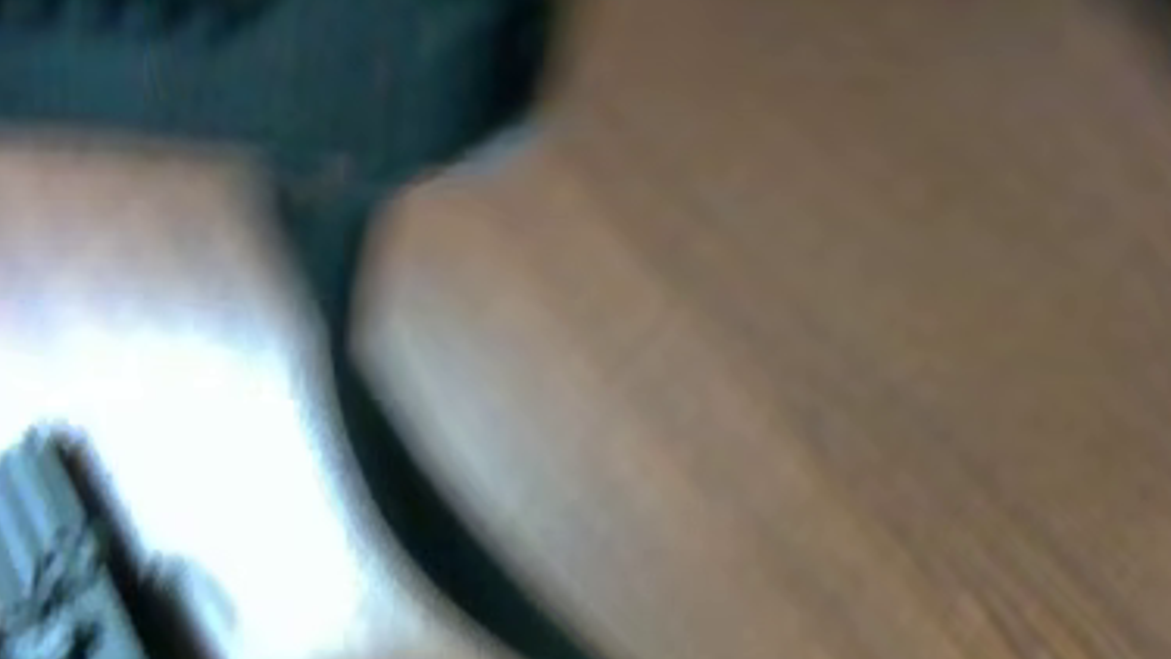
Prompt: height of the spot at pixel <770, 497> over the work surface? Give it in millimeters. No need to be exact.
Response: 0 mm

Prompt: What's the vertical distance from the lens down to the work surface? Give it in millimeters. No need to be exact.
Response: 435 mm

